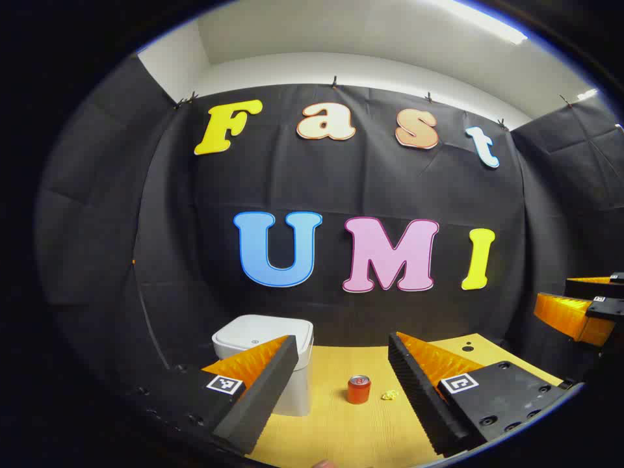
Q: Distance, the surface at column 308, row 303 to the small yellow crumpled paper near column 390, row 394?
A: approx. 49.1 centimetres
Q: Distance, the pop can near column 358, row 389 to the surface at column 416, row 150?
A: approx. 97.5 centimetres
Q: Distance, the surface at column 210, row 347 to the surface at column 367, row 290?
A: approx. 80.5 centimetres
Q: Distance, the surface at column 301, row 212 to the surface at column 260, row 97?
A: approx. 71.4 centimetres
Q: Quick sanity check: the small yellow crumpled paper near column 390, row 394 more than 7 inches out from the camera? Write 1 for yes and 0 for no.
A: 1
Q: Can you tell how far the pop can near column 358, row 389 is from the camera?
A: approx. 39.4 centimetres
